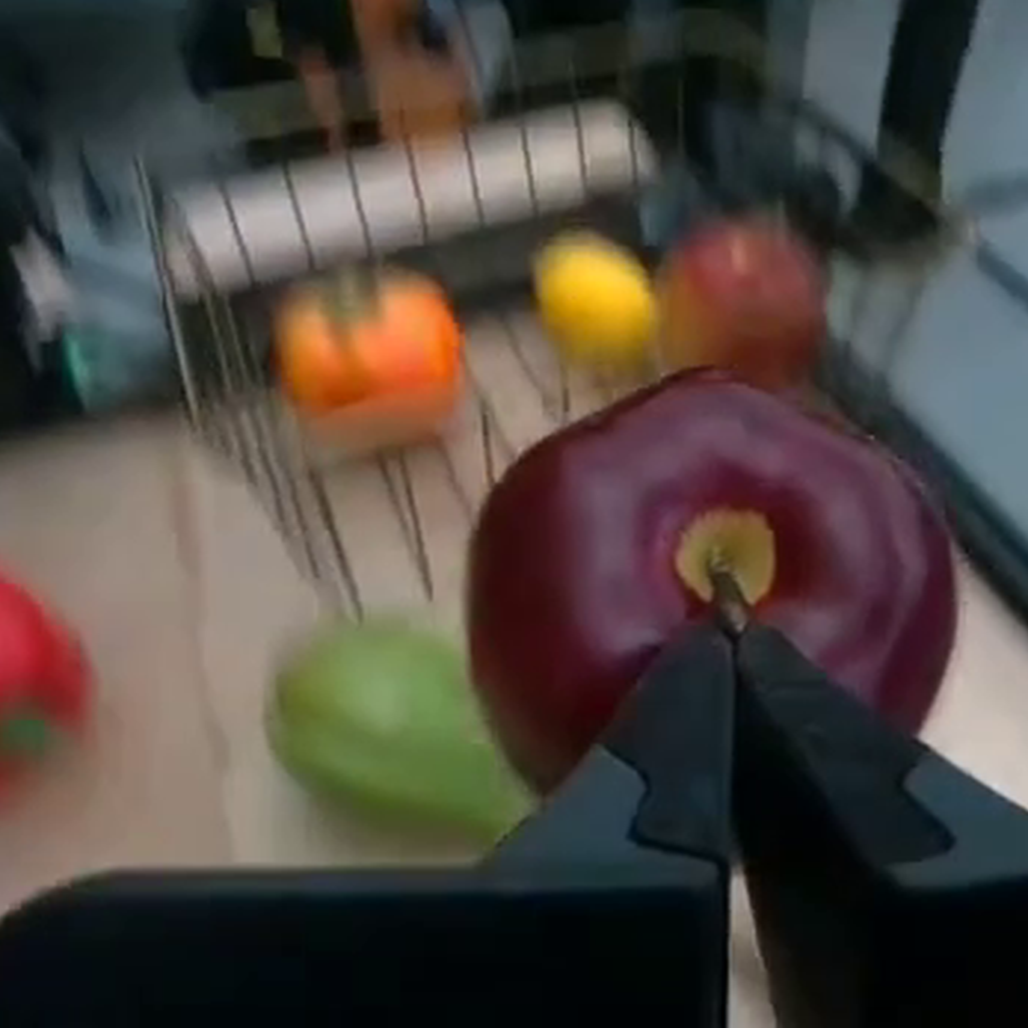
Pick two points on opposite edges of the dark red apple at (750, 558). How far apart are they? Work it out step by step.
Physical size: about 6.7 cm
Edge pixels: (467, 605), (946, 527)
Size in pixels = sqrt((946 - 467)^2 + (605 - 527)^2) = 485 px
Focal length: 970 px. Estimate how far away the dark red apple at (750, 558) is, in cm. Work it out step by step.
Depth = focal length * physical size / size in pixels = 970 * 6.7 / 485 = 13.4 cm
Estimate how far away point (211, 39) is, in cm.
177.7
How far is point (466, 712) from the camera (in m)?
0.30
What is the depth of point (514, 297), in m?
0.52
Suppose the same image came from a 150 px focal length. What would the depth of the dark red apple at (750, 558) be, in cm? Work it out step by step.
Depth = focal length * physical size / size in pixels = 150 * 6.7 / 485 = 2.1 cm
